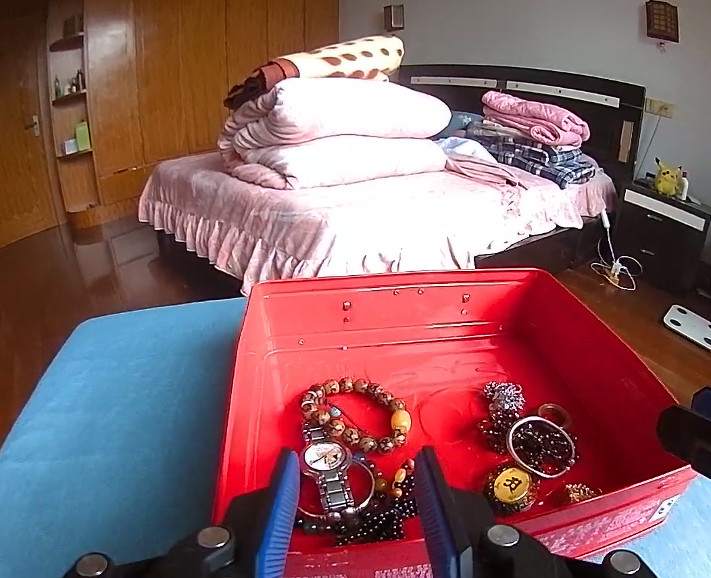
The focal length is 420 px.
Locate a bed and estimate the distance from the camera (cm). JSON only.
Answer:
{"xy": [356, 207], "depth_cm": 99.3}

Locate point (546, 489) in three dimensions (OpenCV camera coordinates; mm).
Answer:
(116, 117, 210)

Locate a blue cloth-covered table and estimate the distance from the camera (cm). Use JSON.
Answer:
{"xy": [112, 403], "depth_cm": 28.1}

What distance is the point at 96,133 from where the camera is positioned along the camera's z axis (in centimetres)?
256.1

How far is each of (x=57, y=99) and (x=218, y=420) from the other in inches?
137.78

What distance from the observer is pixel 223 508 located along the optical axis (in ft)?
0.452

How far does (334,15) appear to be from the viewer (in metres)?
3.375

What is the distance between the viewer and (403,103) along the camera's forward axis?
1.219m

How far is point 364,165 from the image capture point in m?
1.191

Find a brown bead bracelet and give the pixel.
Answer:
(356, 411)

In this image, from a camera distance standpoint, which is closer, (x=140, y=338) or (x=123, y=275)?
(x=140, y=338)

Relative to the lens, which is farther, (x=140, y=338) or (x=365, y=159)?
(x=365, y=159)

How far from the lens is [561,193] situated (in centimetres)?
153.8

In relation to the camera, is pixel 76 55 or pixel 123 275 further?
pixel 76 55

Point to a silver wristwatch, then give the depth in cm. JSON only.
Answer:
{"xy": [328, 466], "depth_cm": 21.4}

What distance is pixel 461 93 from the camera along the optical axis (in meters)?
2.680

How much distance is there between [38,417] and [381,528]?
0.291 meters

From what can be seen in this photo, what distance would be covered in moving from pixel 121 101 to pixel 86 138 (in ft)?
1.276

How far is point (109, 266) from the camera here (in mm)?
2092

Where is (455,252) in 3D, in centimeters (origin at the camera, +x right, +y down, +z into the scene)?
(28.0, -10.6, 114.3)

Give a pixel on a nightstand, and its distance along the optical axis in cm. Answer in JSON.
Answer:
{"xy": [667, 228], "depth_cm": 158.9}

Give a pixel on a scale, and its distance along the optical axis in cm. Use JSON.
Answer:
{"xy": [694, 326], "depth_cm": 134.6}

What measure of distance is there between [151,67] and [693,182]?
3.689 m
